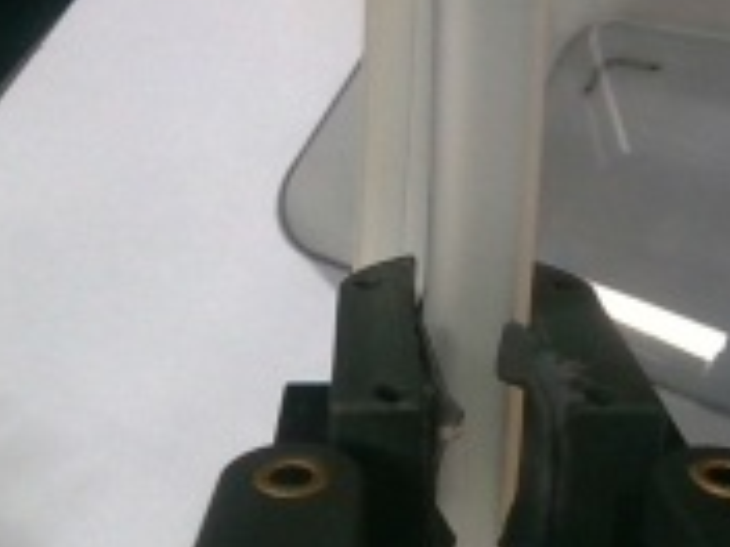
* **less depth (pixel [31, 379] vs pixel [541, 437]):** pixel [541, 437]
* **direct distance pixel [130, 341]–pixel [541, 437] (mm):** 314
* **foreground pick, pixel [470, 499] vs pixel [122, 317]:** pixel [470, 499]
